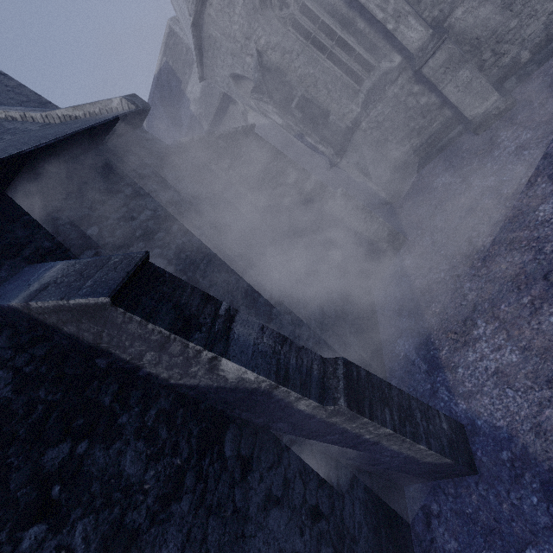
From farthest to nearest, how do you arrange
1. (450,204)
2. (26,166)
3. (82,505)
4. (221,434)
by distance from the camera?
(450,204) → (26,166) → (221,434) → (82,505)

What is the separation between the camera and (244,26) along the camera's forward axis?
7.54 m

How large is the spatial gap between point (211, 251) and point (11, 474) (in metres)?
3.60

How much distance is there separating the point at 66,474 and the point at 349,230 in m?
6.60

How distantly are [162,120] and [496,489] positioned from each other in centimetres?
1989

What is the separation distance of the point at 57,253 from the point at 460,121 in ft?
32.2

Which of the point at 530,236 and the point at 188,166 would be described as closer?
the point at 530,236

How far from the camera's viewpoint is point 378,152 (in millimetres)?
8883

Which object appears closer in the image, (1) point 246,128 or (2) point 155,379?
(2) point 155,379

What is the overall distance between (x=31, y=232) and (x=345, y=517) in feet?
17.6

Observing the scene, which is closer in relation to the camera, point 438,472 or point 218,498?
point 218,498

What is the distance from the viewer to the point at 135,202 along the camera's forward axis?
15.6 ft

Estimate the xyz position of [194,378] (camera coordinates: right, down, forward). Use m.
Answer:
(-0.90, 1.12, 3.04)

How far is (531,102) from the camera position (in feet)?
19.6

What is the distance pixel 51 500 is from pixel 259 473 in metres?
1.98

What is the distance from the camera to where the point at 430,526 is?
369 centimetres

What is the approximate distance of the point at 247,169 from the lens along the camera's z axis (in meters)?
6.30

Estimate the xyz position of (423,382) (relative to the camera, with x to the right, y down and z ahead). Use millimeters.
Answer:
(2577, 1851, 4836)

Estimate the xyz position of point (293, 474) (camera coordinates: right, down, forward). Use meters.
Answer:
(0.21, 2.48, 3.46)

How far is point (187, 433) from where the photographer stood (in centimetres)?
311

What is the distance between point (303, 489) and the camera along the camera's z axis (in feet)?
11.2

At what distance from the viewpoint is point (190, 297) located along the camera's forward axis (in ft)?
9.49

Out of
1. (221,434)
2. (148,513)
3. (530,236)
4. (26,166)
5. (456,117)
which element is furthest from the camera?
(456,117)
